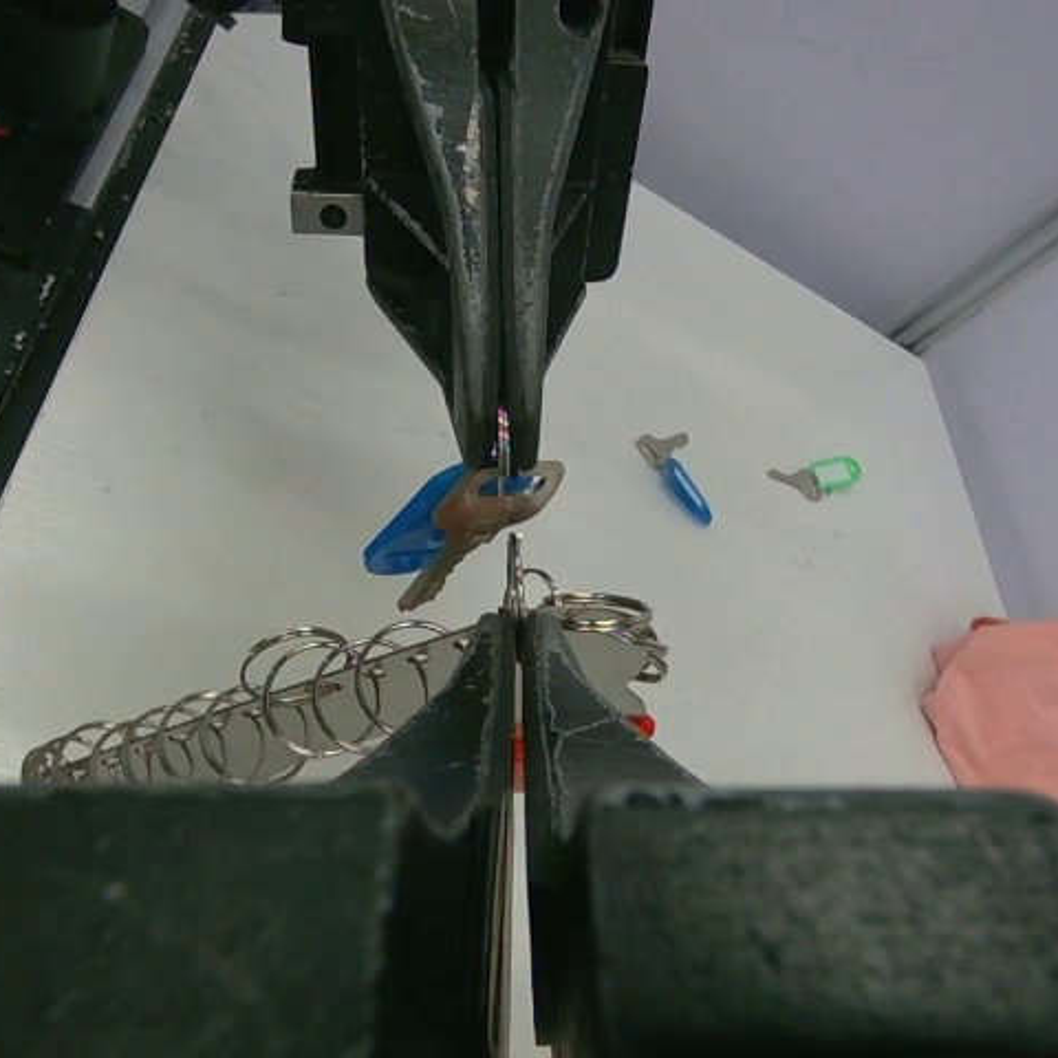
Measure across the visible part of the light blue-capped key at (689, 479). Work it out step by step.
Real size ≈ 5.7 cm
Endpoints: (660, 438), (711, 510)
Apparent size = √((711 - 660)² + (510 - 438)²) = 88 px
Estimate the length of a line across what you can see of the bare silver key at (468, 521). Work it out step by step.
Real size ≈ 1.0 cm
Endpoints: (448, 497), (484, 541)
Apparent size = √((484 - 448)² + (541 - 497)²) = 57 px
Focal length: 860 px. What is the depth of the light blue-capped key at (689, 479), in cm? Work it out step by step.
Depth = focal length · real size / apparent size = 860 · 5.7 / 88 = 55.7 cm
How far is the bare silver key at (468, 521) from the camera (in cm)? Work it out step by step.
Depth = focal length · real size / apparent size = 860 · 1.0 / 57 = 15.1 cm
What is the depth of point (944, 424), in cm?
81.7
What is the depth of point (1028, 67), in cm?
68.1
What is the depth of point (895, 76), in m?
0.687
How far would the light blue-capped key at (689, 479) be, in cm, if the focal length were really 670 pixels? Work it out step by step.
Depth = focal length · real size / apparent size = 670 · 5.7 / 88 = 43.4 cm
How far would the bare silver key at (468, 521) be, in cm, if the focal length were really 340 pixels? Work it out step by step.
Depth = focal length · real size / apparent size = 340 · 1.0 / 57 = 6.0 cm
